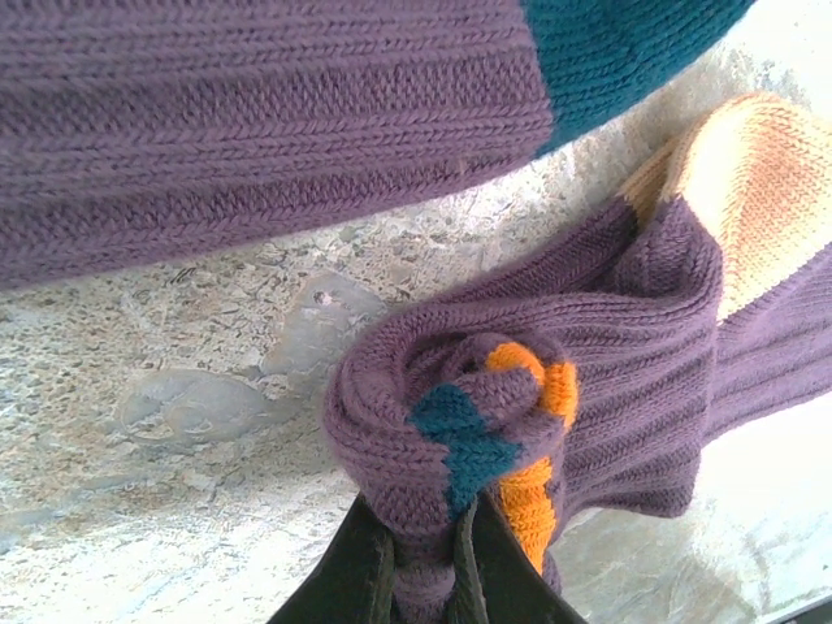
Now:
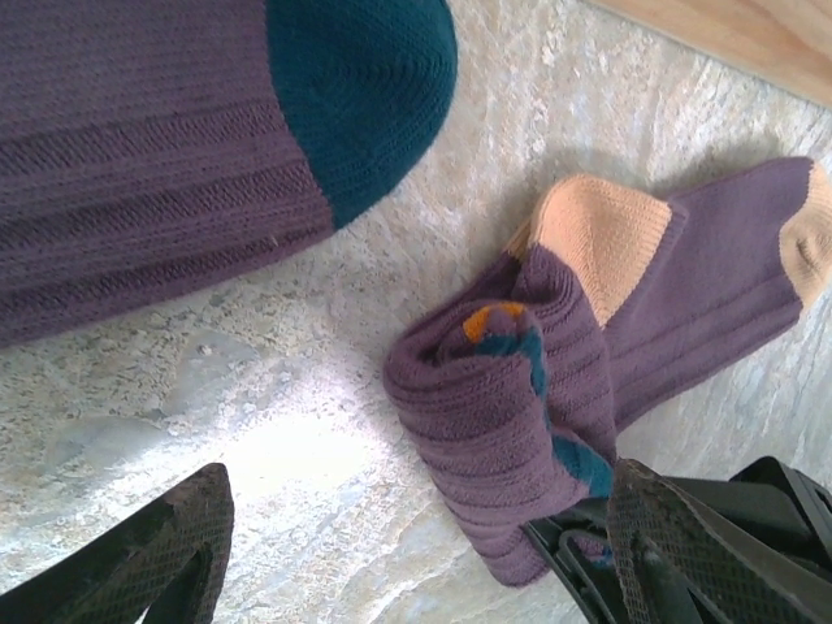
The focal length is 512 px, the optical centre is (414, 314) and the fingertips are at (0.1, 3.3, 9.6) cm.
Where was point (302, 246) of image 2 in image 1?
[485, 177]
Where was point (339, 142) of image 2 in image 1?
[584, 27]
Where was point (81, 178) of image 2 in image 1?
[207, 29]
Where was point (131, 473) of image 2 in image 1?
[216, 439]
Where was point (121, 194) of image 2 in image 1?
[263, 64]
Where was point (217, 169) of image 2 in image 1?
[407, 44]
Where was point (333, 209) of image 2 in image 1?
[553, 133]
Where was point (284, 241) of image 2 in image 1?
[466, 168]
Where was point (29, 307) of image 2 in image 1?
[112, 223]
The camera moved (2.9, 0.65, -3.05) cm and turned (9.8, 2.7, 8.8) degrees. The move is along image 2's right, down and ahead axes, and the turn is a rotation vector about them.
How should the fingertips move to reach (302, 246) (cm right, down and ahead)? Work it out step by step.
Match in image 1: (485, 177)
Lens distortion: small
Without the rotation = (485, 177) rotated by (-9.8, -2.7, -8.8) degrees = (444, 261)
Disparity in x = 444 - 302 = 142 px
Pixels from centre = 444 - 414 = 30 px
Depth = (focal length × move right - pixels from centre × move ahead) / disparity = (512 × 2.9 - 30 × (-3.05)) / 142 = (1484.8 - (-91.5)) / 142 = 1576.3 / 142 = 11.1 cm
Right of the camera = (x - centre x) × depth / focal length = (302 - 414) × 11.1 / 512 = -2.4 cm
Down from the camera = (y - centre y) × depth / focal length = (246 - 314) × 11.1 / 512 = -1.5 cm
From the fingertips = (right, down, depth) - fingertips = (-2.4, -1.5, 11.1) - (0.1, 3.3, 9.6) = (-2.5, -4.8, 1.5) cm
Between the fingers? no
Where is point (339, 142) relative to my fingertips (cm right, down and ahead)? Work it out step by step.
Match in image 1: (584, 27)
Lens distortion: small
Without the rotation = (584, 27) rotated by (-9.8, -2.7, -8.8) degrees = (510, 117)
Disparity in x = 510 - 339 = 171 px
Pixels from centre = 510 - 414 = 96 px
Depth = (focal length × move right - pixels from centre × move ahead) / disparity = (512 × 2.9 - 96 × (-3.05)) / 171 = (1484.8 - (-292.8)) / 171 = 1777.6 / 171 = 10.4 cm
Right of the camera = (x - centre x) × depth / focal length = (339 - 414) × 10.4 / 512 = -1.5 cm
Down from the camera = (y - centre y) × depth / focal length = (142 - 314) × 10.4 / 512 = -3.5 cm
From the fingertips = (right, down, depth) - fingertips = (-1.5, -3.5, 10.4) - (0.1, 3.3, 9.6) = (-1.6, -6.8, 0.8) cm
Between the fingers? no
